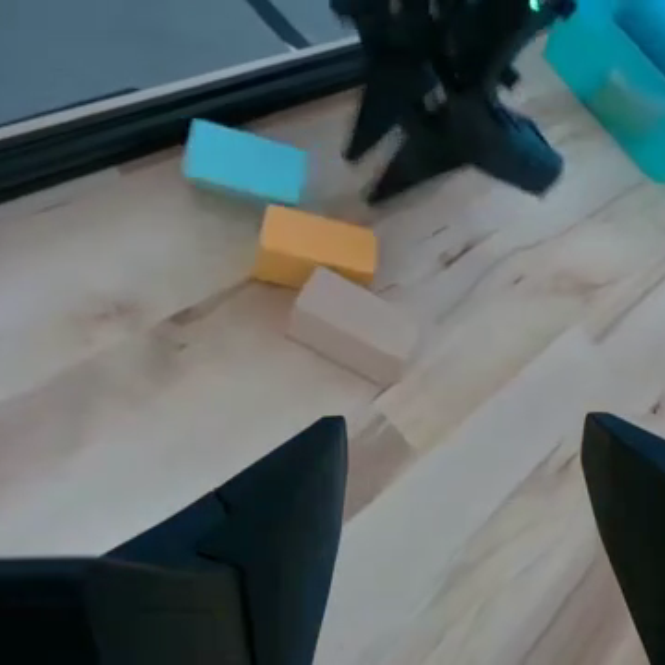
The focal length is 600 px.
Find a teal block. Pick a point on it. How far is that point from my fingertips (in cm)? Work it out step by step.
Where the fingertips would meet: pixel (463, 443), depth ≈ 11.0 cm
Teal block: pixel (237, 163), depth ≈ 31.9 cm
Forward = object depth − fingertip depth = 31.9 − 11.0 = 20.9 cm
Right of the fingertips ≈ -10.1 cm
Down from the fingertips ≈ -11.3 cm
Distance = √(forward² + right² + down²) = √(20.9² + (-10.1)² + (-11.3)²) = 25.8 cm
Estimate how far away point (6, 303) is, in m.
0.27
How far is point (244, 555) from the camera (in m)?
0.06
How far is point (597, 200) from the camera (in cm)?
46.0
